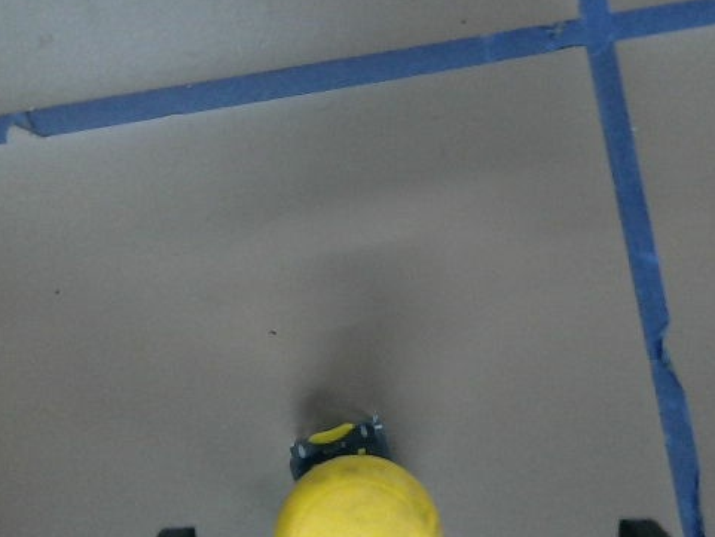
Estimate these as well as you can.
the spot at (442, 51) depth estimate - 24 centimeters.
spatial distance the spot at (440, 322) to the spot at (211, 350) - 8 centimeters.
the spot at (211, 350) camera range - 23 centimeters.
